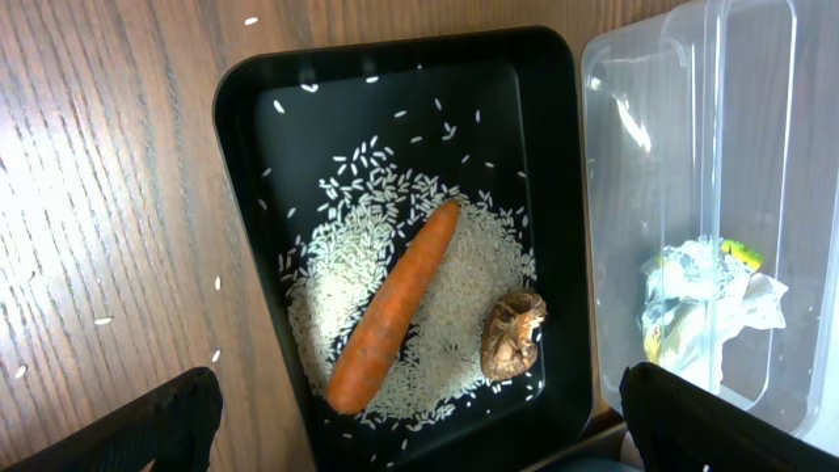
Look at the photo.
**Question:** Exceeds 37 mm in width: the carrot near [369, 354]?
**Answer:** No.

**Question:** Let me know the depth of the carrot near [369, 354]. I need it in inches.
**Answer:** 9.2 in.

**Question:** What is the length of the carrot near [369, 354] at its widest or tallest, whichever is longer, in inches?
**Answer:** 5.3 in.

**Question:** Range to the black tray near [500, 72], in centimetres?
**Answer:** 25.8 cm.

